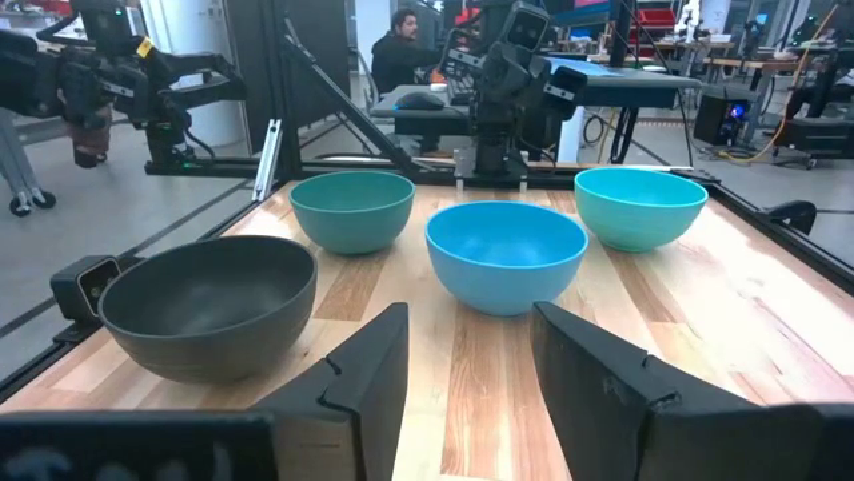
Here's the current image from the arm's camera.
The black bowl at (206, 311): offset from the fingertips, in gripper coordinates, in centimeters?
20.0 cm to the left, 12.8 cm down, 22.5 cm forward
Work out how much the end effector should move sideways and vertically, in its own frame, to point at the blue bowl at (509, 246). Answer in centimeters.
7.7 cm to the right, 11.6 cm down
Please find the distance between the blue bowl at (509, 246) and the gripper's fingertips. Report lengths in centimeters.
37.7 cm
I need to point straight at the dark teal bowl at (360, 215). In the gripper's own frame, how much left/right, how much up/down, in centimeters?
8.2 cm to the left, 7.8 cm down
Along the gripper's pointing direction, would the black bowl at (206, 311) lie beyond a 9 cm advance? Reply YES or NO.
YES
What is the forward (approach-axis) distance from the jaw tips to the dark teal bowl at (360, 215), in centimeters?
34.1 cm
